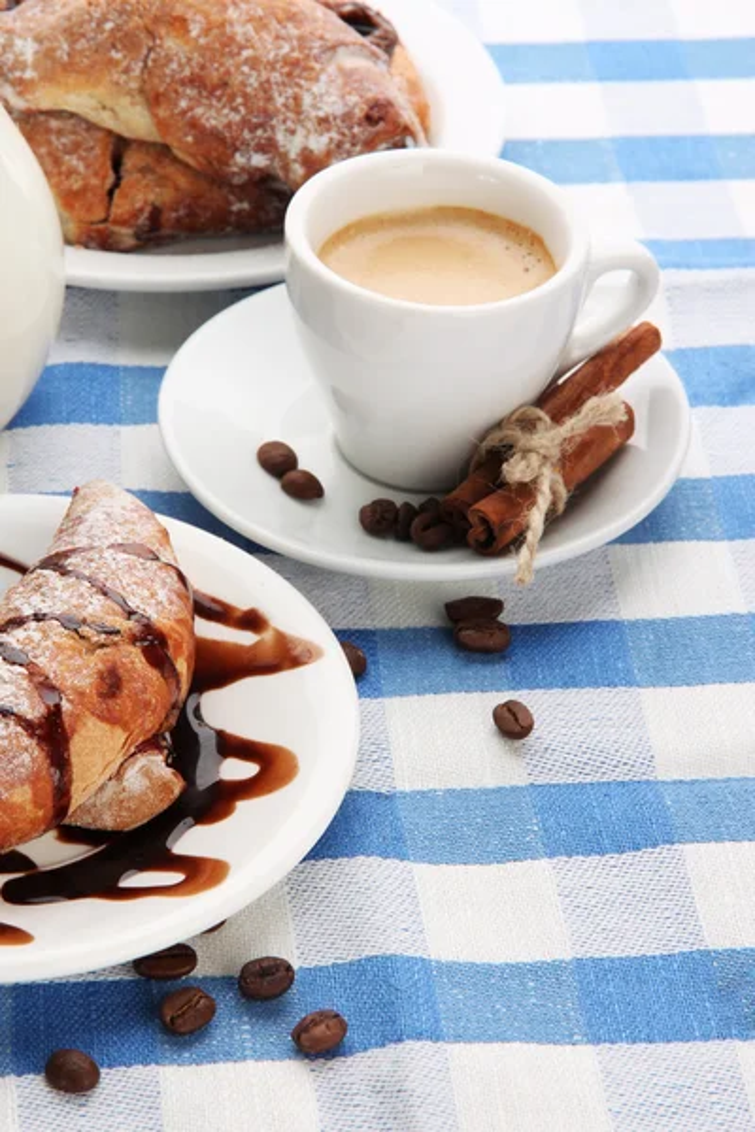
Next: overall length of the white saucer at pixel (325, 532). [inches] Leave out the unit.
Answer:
4.7
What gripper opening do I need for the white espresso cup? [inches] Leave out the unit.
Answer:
2.6
